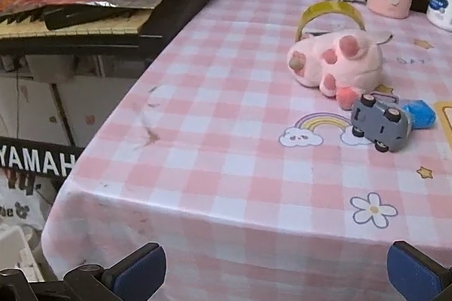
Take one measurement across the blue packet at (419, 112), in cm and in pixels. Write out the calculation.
True size ~ 3.4 cm
Edge pixels: (413, 100), (427, 128)
Size in the image = sqrt((427 - 413)**2 + (128 - 100)**2) = 31 px
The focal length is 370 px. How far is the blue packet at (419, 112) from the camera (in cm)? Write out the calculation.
Depth = focal length * true size / size in the image = 370 * 3.4 / 31 = 40.6 cm
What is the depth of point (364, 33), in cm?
37.6
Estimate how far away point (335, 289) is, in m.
0.310
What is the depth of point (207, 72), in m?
0.440
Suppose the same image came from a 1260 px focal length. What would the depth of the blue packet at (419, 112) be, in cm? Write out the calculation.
Depth = focal length * true size / size in the image = 1260 * 3.4 / 31 = 138.2 cm
